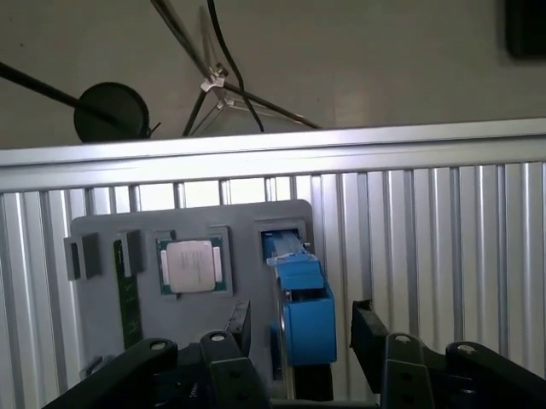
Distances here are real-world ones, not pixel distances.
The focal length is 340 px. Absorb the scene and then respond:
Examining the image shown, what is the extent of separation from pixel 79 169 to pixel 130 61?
0.95 meters

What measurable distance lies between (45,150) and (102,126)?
87.0 centimetres

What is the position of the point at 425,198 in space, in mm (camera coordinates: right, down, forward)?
(131, -7, 289)

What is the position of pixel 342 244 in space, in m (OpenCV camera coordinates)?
(0.059, 0.034, 0.291)

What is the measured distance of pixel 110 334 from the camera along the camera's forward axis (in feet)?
0.95

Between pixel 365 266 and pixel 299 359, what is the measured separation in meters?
0.17

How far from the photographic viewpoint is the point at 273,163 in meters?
0.29

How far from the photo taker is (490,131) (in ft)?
0.94

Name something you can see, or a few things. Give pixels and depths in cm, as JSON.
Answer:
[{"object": "grey plastic holder", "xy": [243, 223], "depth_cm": 28.2}]

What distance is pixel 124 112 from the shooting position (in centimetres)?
105.5

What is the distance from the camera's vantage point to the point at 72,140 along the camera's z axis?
1106 millimetres

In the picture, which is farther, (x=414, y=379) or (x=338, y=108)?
(x=338, y=108)

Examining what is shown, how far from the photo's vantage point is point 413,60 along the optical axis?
1087 millimetres

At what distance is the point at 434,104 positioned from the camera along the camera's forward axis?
43.08 inches

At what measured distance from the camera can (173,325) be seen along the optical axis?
287 mm

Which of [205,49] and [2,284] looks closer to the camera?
[2,284]

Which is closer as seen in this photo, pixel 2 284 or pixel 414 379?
pixel 414 379

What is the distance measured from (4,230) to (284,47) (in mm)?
992
